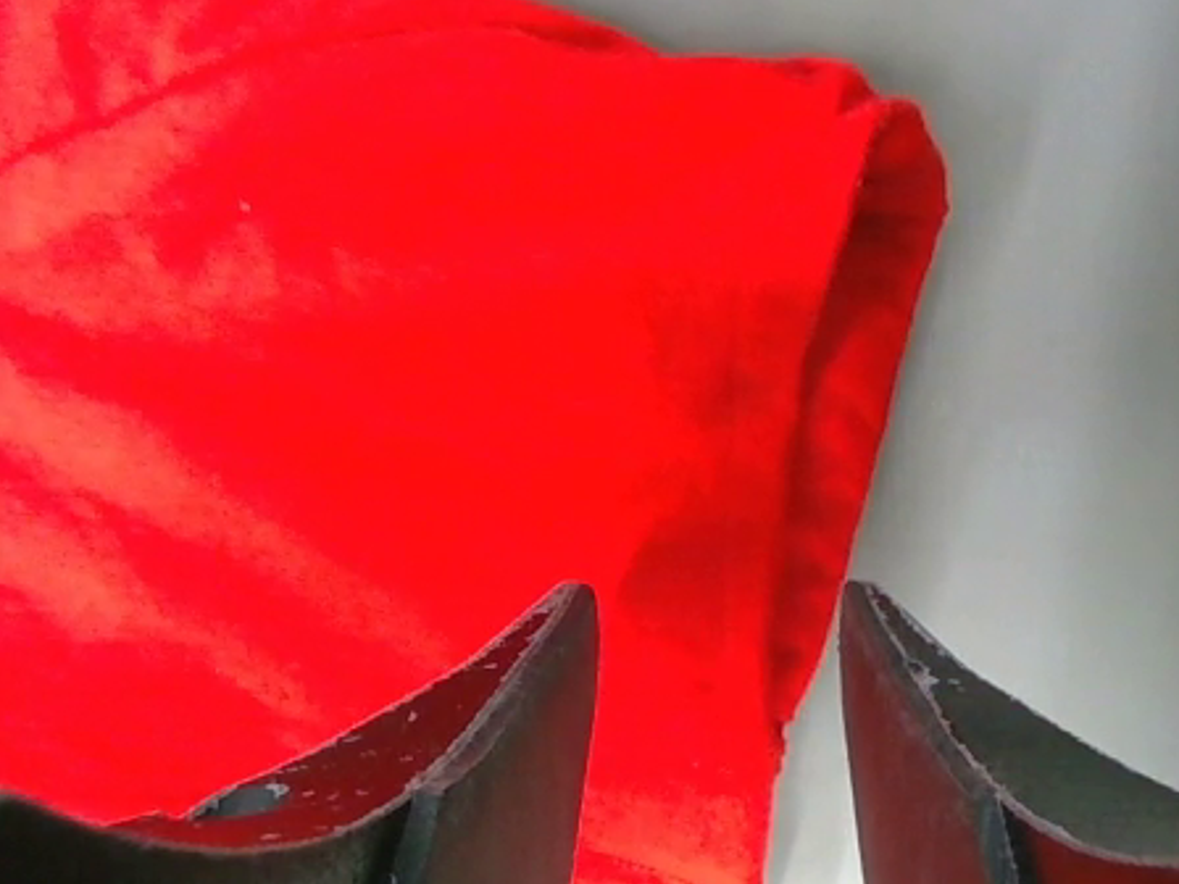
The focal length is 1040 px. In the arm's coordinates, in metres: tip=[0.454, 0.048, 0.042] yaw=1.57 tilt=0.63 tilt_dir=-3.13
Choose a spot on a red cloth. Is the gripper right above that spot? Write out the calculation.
Red cloth: pixel (353, 306)
Where the gripper would land: (717, 585)
Gap right in the image ≈ -0.051 m
Gap up in the image ≈ 0.042 m
Image right, in the arm's axes = (cos(yaw), sin(yaw)) = (cos(1.57), sin(1.57)) = (0.001, 1.000)
Image up, in the arm's axes = (-sin(yaw), cos(yaw)) = (-1.000, 0.001)
Move = gap right * image right + gap up * image up = -0.051 * (0.001, 1.000) + 0.042 * (-1.000, 0.001) = (-0.042, -0.051) m
Goal = tip + move = (0.454, 0.048) + (-0.042, -0.051) = (0.412, -0.003) m
Distance to move = sqrt((-0.042)^2 + (-0.051)^2) = 0.066 m
Lined up (within 0.02 m)? 0.066 >= 0.02, so no
